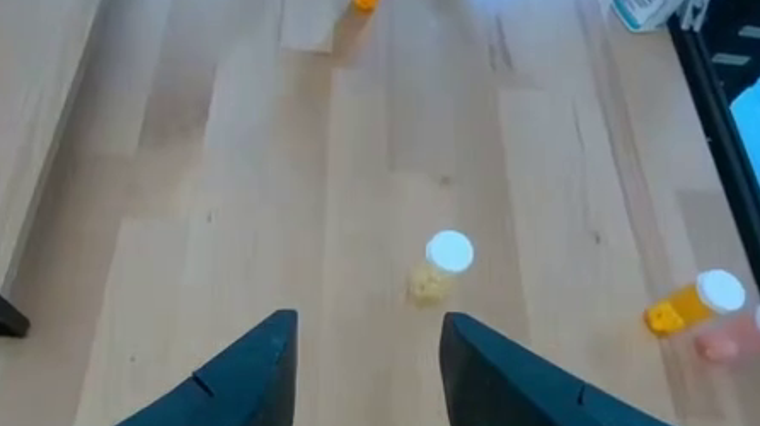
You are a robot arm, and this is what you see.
1. To fix the centring error on the pinkish-red bottle @ 750,333, should the camera be rotated left or right?
Right
2. To help someone find the white cap @ 447,246, should I tell them to look right of the pinkish-red bottle @ 750,333 in the image?
No
3. Using screen coordinates where y increases downward, is the dy needed to move a cursor from the pinkish-red bottle @ 750,333 to the white cap @ 447,246 negative or positive?
Negative
4. Of the gripper's right or left sides in the wrist camera view, which one has the white cap @ 447,246?
Right
